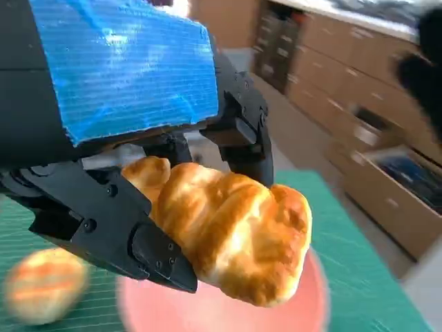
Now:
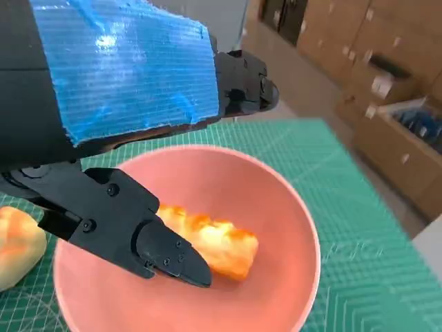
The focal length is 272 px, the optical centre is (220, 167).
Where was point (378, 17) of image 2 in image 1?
[360, 74]
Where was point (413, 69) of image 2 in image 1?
[393, 121]
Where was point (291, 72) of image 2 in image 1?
[283, 119]
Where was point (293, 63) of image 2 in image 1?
[285, 111]
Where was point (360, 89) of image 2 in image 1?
[347, 138]
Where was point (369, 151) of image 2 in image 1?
[359, 195]
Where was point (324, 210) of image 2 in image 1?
[322, 253]
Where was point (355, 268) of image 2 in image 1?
[350, 306]
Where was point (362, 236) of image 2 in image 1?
[354, 276]
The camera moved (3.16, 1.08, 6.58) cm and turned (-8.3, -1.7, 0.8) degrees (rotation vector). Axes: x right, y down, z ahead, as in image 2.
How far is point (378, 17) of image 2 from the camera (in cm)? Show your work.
Match in image 1: (360, 74)
Lens distortion: small
Corrected for the turn = (360, 74) rotated by (8.3, 1.7, -0.8) degrees = (378, 23)
Parallax in y = 23 - 17 = 6 px, too small to triangulate
Depth: about 149.8 cm
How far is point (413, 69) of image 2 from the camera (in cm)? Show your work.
Match in image 1: (393, 121)
Lens distortion: small
Corrected for the turn = (393, 121) rotated by (8.3, 1.7, -0.8) degrees = (410, 75)
Parallax in y = 75 - 69 = 6 px, too small to triangulate
Depth: about 137.7 cm
